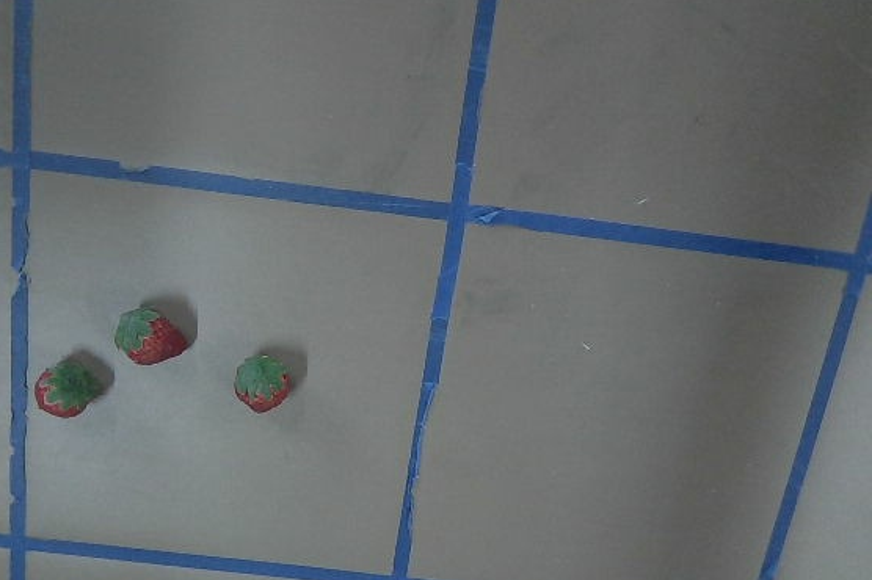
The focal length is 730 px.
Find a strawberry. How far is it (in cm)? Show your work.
Pixel: (148, 337)
Edges: (123, 313), (167, 358)
Size in pixels = sqrt((167 - 123)^2 + (358 - 313)^2) = 63 px
Actual size ≈ 3.4 cm
Distance from the camera = focal length * actual size / size in pixels = 730 * 3.4 / 63 = 39.4 cm
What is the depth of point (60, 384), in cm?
40.4
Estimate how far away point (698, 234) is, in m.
0.411
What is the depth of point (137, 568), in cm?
46.4
